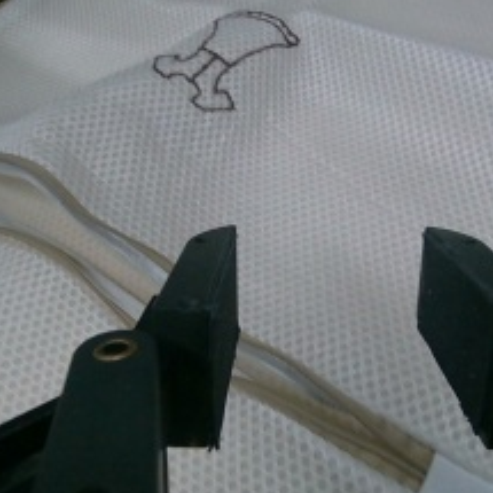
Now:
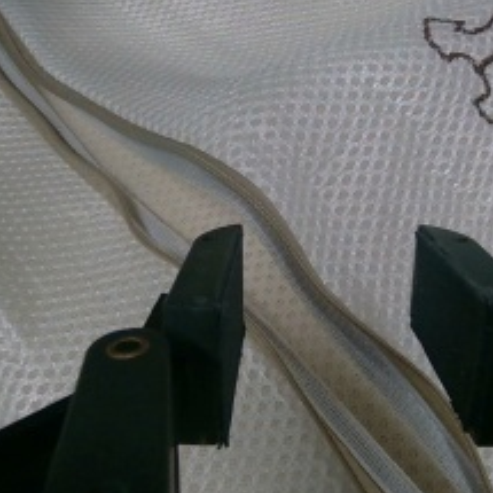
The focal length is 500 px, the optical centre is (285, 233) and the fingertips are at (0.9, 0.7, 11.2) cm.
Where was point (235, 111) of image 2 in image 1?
[28, 127]
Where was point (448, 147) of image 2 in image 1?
[176, 129]
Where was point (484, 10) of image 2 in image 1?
[193, 45]
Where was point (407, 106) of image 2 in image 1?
[143, 108]
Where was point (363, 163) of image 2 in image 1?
[116, 145]
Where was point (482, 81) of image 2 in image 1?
[194, 86]
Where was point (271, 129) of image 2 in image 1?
[50, 133]
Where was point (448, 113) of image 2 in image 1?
[172, 108]
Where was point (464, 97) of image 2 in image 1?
[182, 97]
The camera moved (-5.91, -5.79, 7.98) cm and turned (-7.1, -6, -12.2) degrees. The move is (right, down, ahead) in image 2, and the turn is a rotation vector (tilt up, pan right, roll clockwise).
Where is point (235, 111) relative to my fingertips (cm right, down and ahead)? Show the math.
Same point in image 1: (28, 127)
Lens distortion: small
Corrected for the turn = (28, 127) rotated by (7.1, 6, 12.2) degrees = (116, 20)
Shift in x = 116 - 235 = -119 px
Pixels from centre = 116 - 285 = -169 px
Depth = (focal length × move right - pixels from centre × move ahead) / shift = (500 × (-5.91) - (-169) × 7.98) / (-119) = (-2955 - (-1348.62)) / (-119) = -1606.38 / (-119) = 13.5 cm
Right of the camera = (x - centre x) × depth / focal length = (235 - 285) × 13.5 / 500 = -1.4 cm
Down from the camera = (y - centre y) × depth / focal length = (111 - 233) × 13.5 / 500 = -3.3 cm
From the fingertips = (right, down, depth) - fingertips = (-1.4, -3.3, 13.5) - (0.9, 0.7, 11.2) = (-2.3, -4.0, 2.3) cm
Between the fingers? no
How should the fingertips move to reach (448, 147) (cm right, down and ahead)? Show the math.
Same point in image 1: (176, 129)
Lens distortion: small
Corrected for the turn = (176, 129) rotated by (7.1, 6, 12.2) degrees = (258, 49)
Shift in x = 258 - 448 = -190 px
Pixels from centre = 258 - 285 = -27 px
Depth = (focal length × move right - pixels from centre × move ahead) / shift = (500 × (-5.91) - (-27) × 7.98) / (-190) = (-2955 - (-215.46)) / (-190) = -2739.54 / (-190) = 14.4 cm
Right of the camera = (x - centre x) × depth / focal length = (448 - 285) × 14.4 / 500 = 4.7 cm
Down from the camera = (y - centre y) × depth / focal length = (147 - 233) × 14.4 / 500 = -2.5 cm
From the fingertips = (right, down, depth) - fingertips = (4.7, -2.5, 14.4) - (0.9, 0.7, 11.2) = (3.8, -3.2, 3.2) cm
Between the fingers? no
